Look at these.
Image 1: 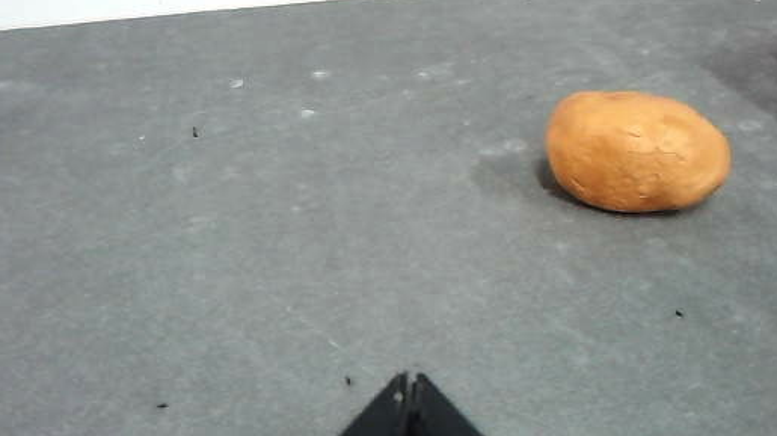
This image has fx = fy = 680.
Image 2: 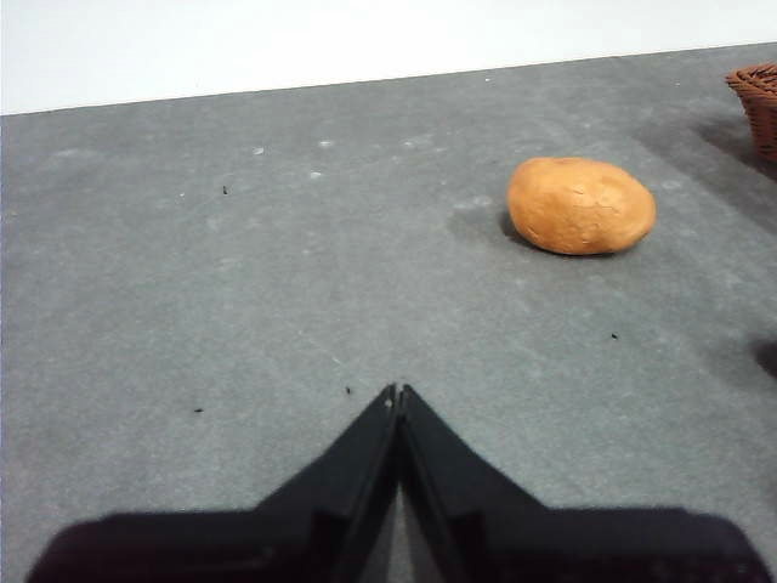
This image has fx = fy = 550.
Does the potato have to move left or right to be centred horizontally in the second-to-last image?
Left.
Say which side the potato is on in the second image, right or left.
Right.
